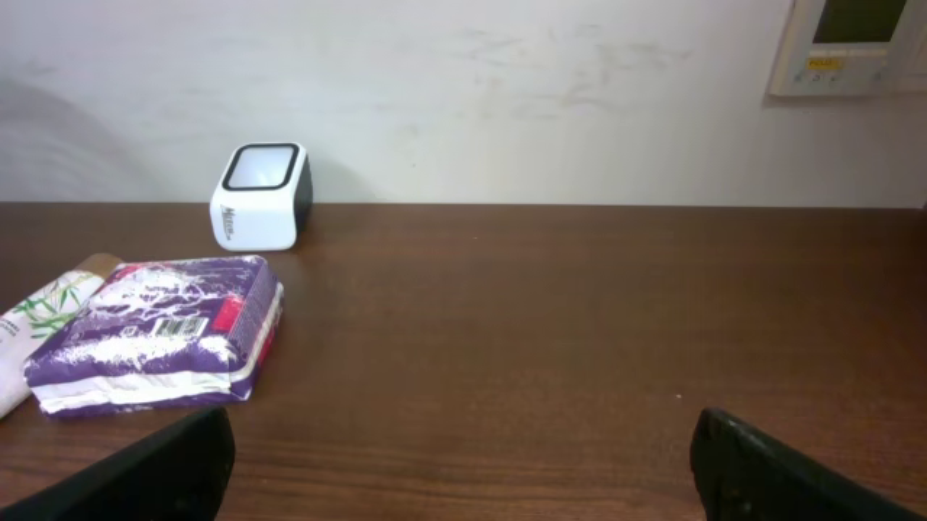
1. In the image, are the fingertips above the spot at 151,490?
Yes.
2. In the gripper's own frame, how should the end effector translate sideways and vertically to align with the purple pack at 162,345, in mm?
Move the gripper 191 mm to the left and 103 mm down.
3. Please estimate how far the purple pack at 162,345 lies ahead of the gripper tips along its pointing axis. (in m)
0.176 m ahead.
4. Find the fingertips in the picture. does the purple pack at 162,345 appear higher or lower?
The purple pack at 162,345 is higher in the picture.
